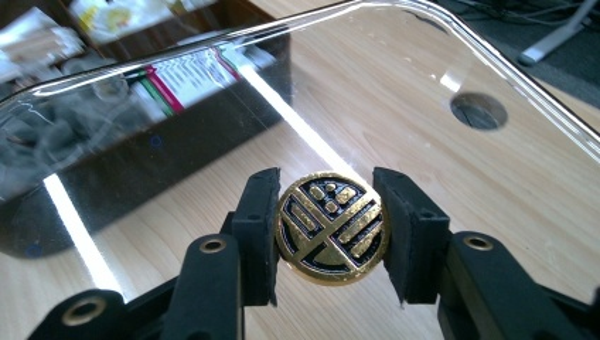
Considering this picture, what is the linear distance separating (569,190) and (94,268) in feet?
1.134

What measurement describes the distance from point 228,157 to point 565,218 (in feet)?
0.835

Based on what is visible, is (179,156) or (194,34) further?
(194,34)

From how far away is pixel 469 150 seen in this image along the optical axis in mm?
254

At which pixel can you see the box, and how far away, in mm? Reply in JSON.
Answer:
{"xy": [106, 176], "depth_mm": 188}

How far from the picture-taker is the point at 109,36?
10.45 inches

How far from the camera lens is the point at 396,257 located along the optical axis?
3.14 inches

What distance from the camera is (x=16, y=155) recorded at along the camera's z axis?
190 millimetres

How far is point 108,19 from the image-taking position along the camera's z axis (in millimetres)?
278

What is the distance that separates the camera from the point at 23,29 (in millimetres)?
287

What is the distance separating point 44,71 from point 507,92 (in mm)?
394

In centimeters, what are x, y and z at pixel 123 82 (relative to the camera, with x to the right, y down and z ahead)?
(-12.7, -6.3, 22.2)

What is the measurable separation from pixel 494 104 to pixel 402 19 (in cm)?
15.6

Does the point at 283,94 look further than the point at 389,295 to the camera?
Yes

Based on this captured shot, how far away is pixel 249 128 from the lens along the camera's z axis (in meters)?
0.248

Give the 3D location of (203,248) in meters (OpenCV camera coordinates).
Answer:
(-0.021, 0.017, 0.067)

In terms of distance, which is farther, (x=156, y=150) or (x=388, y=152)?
(x=388, y=152)

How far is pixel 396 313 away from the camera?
0.184 m

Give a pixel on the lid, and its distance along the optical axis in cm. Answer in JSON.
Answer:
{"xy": [395, 85], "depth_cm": 30.1}
